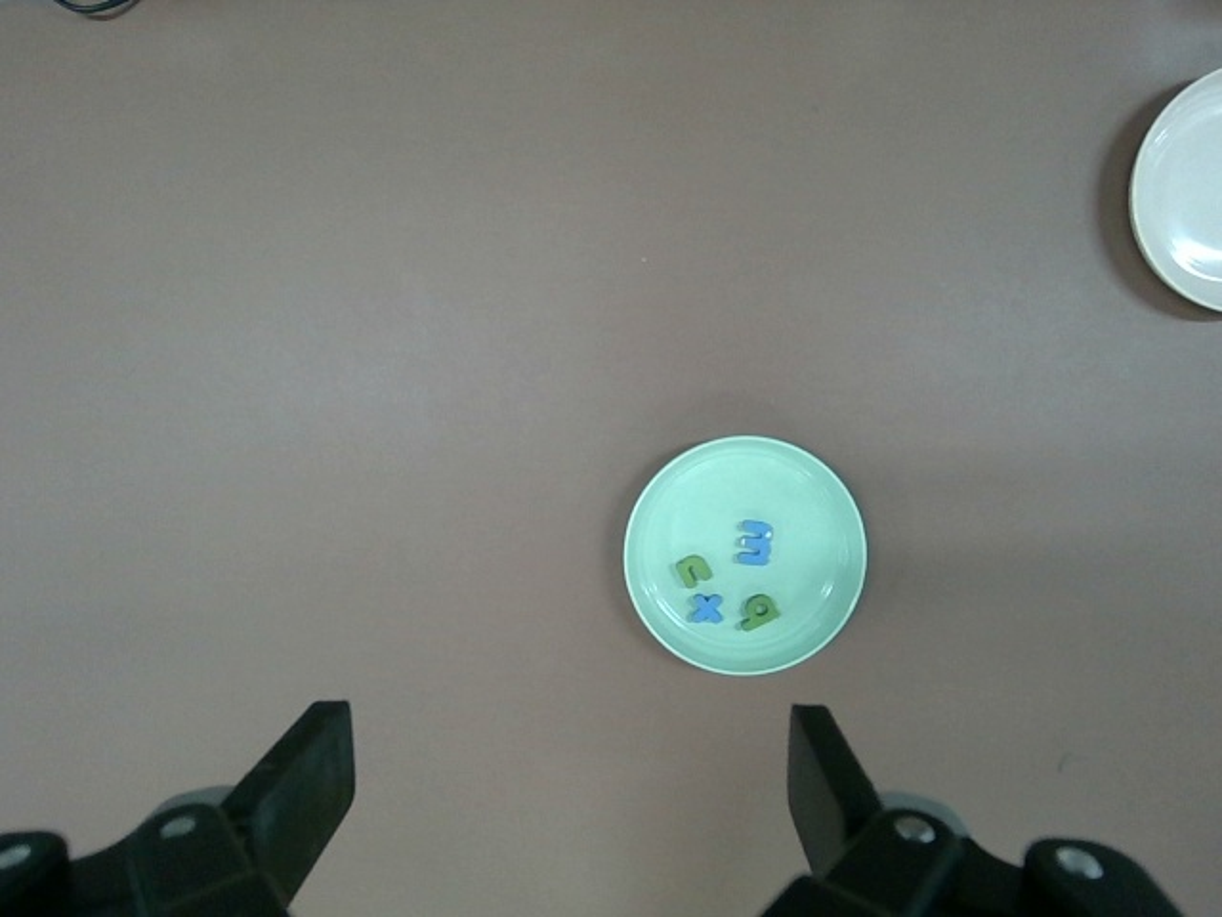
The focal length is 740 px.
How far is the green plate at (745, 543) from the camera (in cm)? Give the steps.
Real size ~ 19.9 cm
Opposite edges: (625, 555), (865, 555)
Size in pixels = 865 - 625 = 240 px
Distance from the camera = focal length * real size / size in pixels = 740 * 19.9 / 240 = 61.4 cm
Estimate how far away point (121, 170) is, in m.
0.62
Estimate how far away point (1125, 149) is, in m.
0.61
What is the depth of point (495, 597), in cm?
64.2
